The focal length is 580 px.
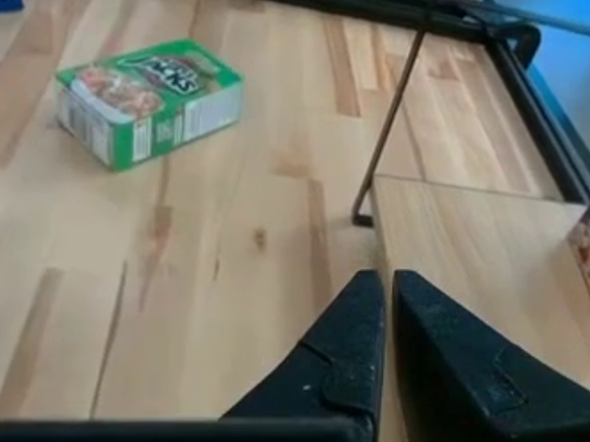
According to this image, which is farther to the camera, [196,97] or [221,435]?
[196,97]

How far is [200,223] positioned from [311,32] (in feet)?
1.054

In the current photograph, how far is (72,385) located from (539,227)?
31.3 cm

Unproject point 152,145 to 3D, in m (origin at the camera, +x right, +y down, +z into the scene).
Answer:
(-0.102, -0.055, 0.427)

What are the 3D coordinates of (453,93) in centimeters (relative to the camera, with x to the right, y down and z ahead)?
(17.0, -13.7, 60.6)

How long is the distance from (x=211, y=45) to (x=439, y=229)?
1.028 feet

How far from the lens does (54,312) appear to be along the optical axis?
1.099ft

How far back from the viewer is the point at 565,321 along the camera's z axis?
344 mm

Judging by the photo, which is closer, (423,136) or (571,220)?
(571,220)

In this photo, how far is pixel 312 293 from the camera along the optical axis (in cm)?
37.9

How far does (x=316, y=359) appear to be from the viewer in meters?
0.071

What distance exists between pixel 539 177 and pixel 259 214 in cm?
28.0

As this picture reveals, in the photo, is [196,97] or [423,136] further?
[423,136]

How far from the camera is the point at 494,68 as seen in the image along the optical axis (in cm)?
66.9

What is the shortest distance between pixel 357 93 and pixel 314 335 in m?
0.509

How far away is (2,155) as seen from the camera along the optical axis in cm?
41.1

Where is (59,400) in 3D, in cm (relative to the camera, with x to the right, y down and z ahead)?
(-11.7, 8.9, 30.2)

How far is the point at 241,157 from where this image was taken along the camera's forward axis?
0.460 m

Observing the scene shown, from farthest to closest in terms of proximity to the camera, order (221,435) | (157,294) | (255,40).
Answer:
1. (255,40)
2. (157,294)
3. (221,435)

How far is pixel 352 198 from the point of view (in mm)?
452

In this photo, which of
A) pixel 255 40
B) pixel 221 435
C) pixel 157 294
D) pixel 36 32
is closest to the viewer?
pixel 221 435

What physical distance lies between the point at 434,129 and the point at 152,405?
0.366 m

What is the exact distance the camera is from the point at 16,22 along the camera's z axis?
531 mm
